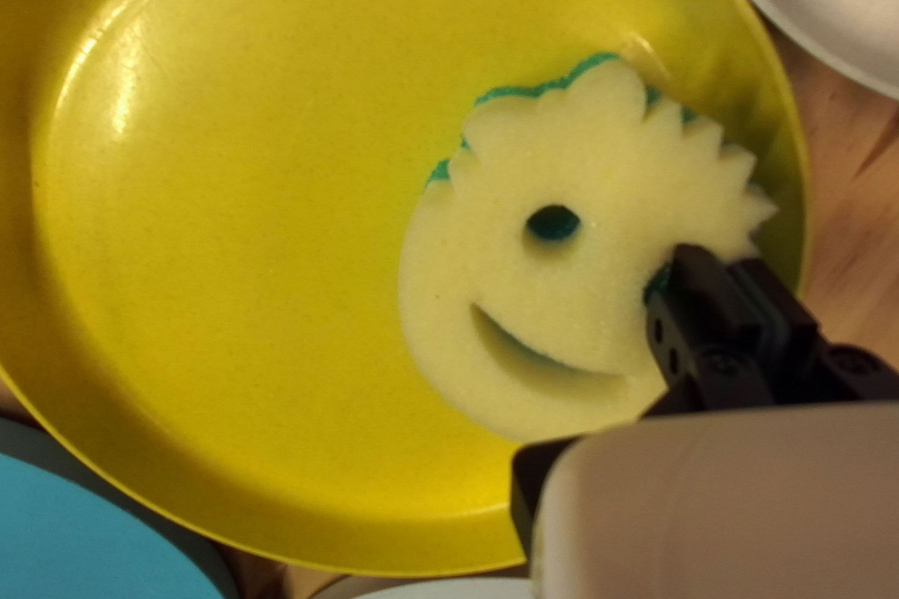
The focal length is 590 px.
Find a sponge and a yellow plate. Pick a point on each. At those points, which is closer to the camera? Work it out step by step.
Sponge: pixel (533, 267), depth ≈ 15.1 cm
Yellow plate: pixel (223, 279), depth ≈ 19.7 cm
Depths: 15.1 < 19.7
Closer: sponge
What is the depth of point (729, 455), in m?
0.07
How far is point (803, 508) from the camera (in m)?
0.07
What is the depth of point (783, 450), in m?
0.07
